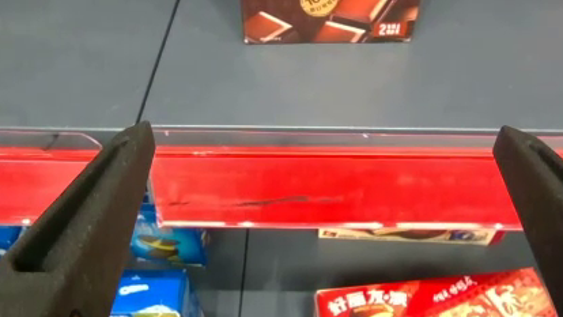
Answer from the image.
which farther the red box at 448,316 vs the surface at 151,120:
The red box at 448,316
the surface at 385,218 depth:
201 millimeters
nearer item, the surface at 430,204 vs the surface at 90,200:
The surface at 90,200
